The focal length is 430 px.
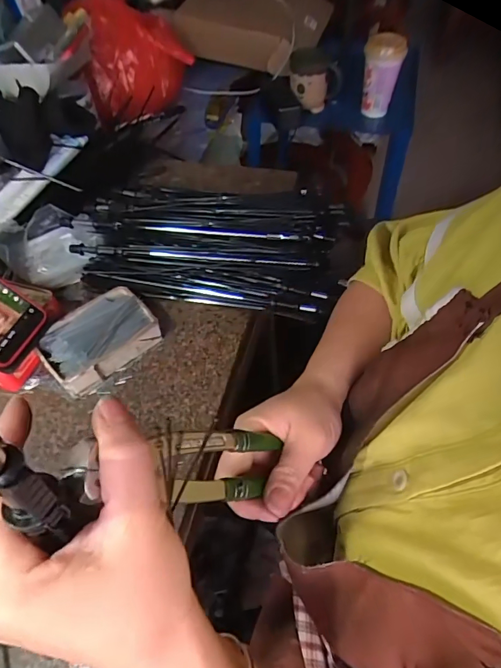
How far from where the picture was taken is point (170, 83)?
924 mm

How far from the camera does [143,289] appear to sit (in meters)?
0.562

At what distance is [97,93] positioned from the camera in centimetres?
83.5

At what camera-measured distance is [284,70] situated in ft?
3.333

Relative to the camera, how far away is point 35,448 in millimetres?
457

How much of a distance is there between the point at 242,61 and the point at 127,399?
1040 mm

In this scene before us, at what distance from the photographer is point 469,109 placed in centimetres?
124.5

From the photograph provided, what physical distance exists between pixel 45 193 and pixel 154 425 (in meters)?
0.424

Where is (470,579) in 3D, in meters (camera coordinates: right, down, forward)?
(0.096, 0.107, 0.188)

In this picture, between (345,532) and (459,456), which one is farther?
(345,532)

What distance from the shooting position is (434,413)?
24.5 cm

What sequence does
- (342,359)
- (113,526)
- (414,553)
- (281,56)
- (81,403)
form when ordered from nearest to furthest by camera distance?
1. (113,526)
2. (414,553)
3. (342,359)
4. (81,403)
5. (281,56)

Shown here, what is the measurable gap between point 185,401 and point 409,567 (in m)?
0.310

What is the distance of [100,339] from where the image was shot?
1.638 feet

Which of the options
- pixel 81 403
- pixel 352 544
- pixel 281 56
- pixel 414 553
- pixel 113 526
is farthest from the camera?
pixel 281 56

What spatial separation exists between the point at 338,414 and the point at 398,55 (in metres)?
0.856

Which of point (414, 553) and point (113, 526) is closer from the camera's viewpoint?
point (113, 526)

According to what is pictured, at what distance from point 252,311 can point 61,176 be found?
38.5 cm

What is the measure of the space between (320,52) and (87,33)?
50.3 centimetres

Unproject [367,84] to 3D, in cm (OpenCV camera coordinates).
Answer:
(24.6, -52.2, 90.0)

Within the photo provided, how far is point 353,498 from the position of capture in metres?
0.276

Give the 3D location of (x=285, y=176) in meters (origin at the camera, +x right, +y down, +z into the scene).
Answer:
(0.060, -0.268, 0.730)

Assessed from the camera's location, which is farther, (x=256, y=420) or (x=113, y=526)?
(x=256, y=420)
